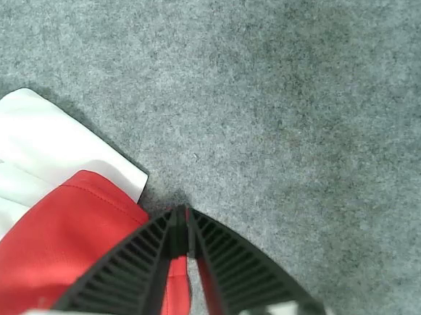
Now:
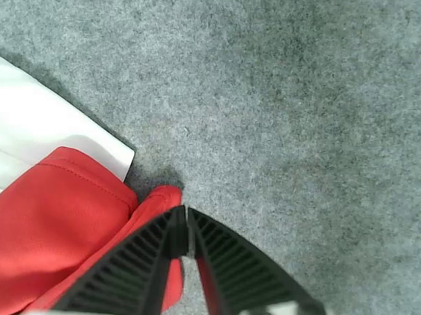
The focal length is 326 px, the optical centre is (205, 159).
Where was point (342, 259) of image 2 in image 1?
[344, 281]
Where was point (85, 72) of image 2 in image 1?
[105, 104]
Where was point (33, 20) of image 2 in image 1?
[62, 59]
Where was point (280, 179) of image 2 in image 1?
[282, 203]
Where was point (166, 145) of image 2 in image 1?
[176, 170]
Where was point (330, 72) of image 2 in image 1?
[326, 105]
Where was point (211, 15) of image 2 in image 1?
[218, 55]
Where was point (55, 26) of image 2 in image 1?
[81, 64]
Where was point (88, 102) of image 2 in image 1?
[108, 130]
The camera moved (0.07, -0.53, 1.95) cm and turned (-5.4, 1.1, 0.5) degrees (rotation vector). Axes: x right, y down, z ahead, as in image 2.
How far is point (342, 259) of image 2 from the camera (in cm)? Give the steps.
Same point in image 1: (344, 281)
Lens distortion: small
Without the rotation = (344, 281) rotated by (5.4, -1.1, -0.5) degrees = (334, 245)
Shift in y = 245 − 259 = -14 px
Pixels from centre = 245 − 159 = 86 px
Depth = (focal length × move down − pixels from centre × move ahead) / shift = (326 × (-0.53) − 86 × 1.95) / (-14) = (-172.78 − 167.7) / (-14) = -340.48 / (-14) = 24.3 cm
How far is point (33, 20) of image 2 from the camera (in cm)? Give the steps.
Same point in image 1: (62, 59)
Lens distortion: small
Without the rotation = (62, 59) rotated by (5.4, -1.1, -0.5) degrees = (48, 25)
Shift in x = 48 − 33 = 15 px
Pixels from centre = 48 − 205 = -157 px
Depth = (focal length × move right − pixels from centre × move ahead) / shift = (326 × 0.07 − (-157) × 1.95) / 15 = (22.82 − (-306.15)) / 15 = 328.97 / 15 = 21.9 cm
